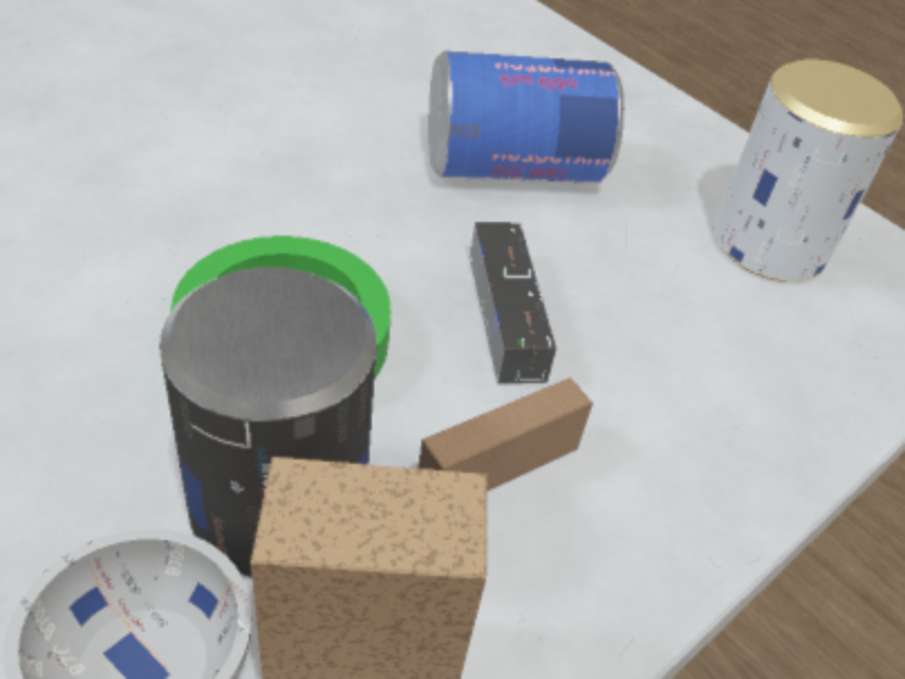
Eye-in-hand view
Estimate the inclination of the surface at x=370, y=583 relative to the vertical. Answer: 0 deg
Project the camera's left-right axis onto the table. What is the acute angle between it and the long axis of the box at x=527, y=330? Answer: 82 deg
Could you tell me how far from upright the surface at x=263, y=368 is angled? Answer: 90 deg
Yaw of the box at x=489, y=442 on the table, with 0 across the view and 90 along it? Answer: 32 deg
